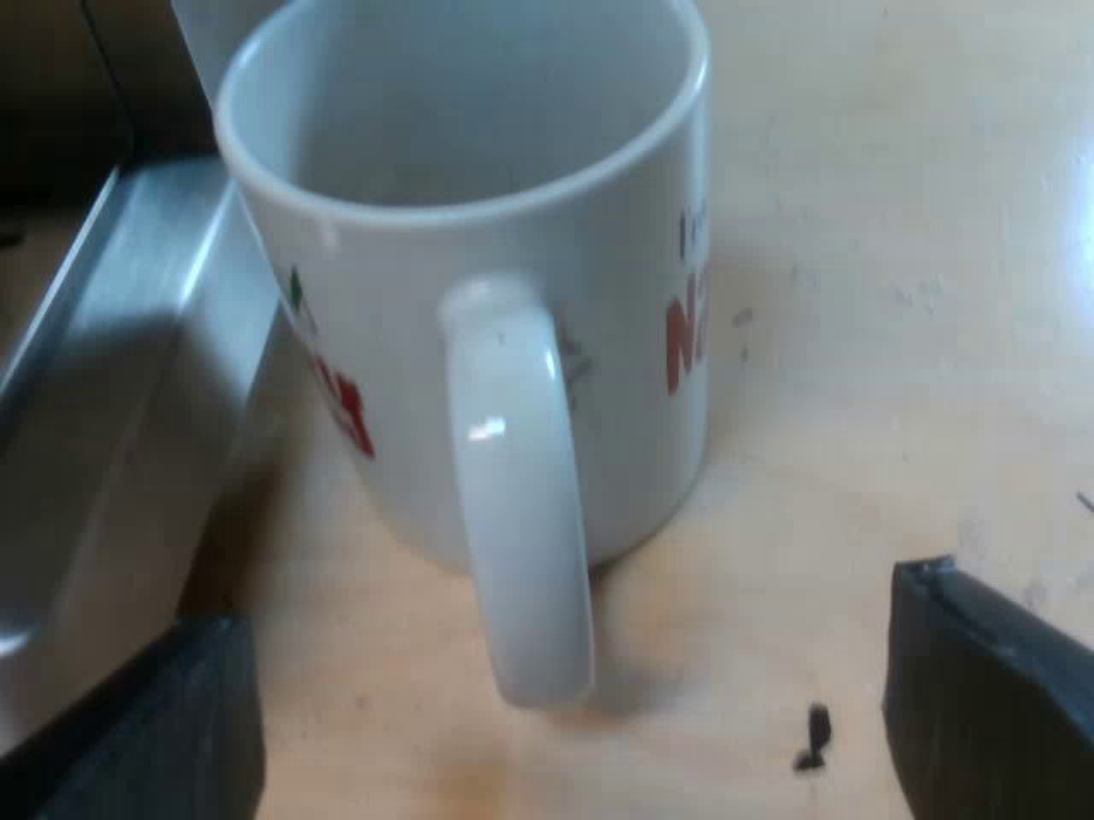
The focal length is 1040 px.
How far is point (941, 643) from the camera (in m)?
0.094
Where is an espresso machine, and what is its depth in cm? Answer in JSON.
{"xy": [120, 342], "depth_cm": 20.0}
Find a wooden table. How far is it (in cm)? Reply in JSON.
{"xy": [889, 257], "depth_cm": 27.4}
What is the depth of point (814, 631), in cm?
20.5
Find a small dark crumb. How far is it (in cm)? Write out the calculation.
Location: (812, 732)
Edge pixels: (806, 773), (825, 706)
Span in pixels = sqrt((825 - 806)^2 + (773 - 706)^2) = 70 px
True span ≈ 1.3 cm
Depth = focal length * true span / span in pixels = 1040 * 1.3 / 70 = 19.3 cm
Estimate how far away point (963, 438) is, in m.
0.233
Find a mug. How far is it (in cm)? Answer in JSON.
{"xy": [633, 308], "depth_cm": 17.2}
